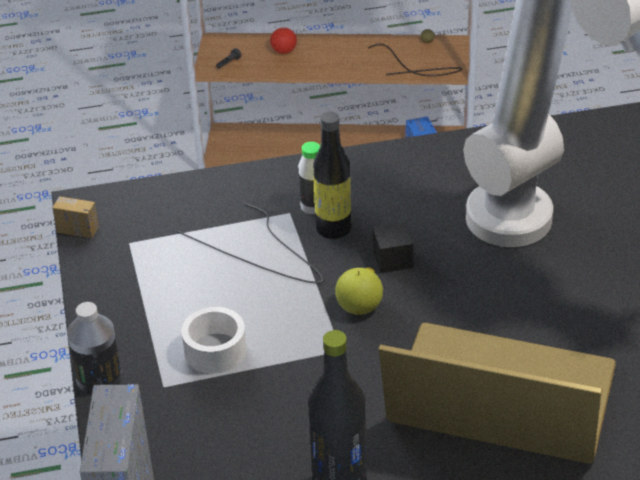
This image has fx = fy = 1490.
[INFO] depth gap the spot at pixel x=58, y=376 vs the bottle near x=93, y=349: 135 cm
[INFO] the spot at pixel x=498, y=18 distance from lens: 461 cm
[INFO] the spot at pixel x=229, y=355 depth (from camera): 225 cm
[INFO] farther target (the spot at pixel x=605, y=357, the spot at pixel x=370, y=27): the spot at pixel x=370, y=27
